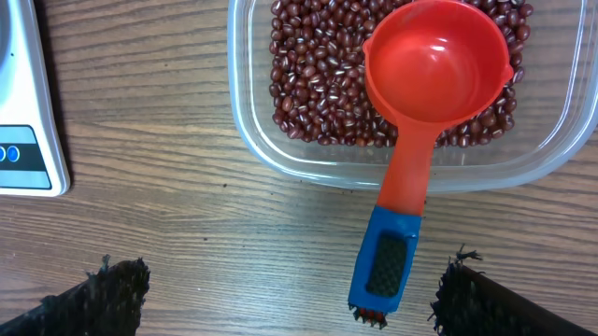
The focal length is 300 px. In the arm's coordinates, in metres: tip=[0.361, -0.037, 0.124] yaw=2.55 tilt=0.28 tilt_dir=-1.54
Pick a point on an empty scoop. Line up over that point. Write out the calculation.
Empty scoop: at (425, 85)
Where the gripper would land: (327, 178)
Gap right in the picture ~ 0.053 m
Gap up in the picture ~ 0.063 m
Picture right, in the arm's axes = (cos(yaw), sin(yaw)) = (cos(2.55), sin(2.55)) = (-0.830, 0.558)
Picture up, in the arm's axes = (-sin(yaw), cos(yaw)) = (-0.558, -0.830)
Move = gap right * picture right + gap up * picture up = 0.053 * (-0.830, 0.558) + 0.063 * (-0.558, -0.830) = (-0.079, -0.023) m
New position = tip + move = (0.361, -0.037) + (-0.079, -0.023) = (0.282, -0.060) m
Distance to move = sqrt((-0.079)**2 + (-0.023)**2) = 0.082 m
Already lined up (within 0.02 m)? 0.082 >= 0.02, so no
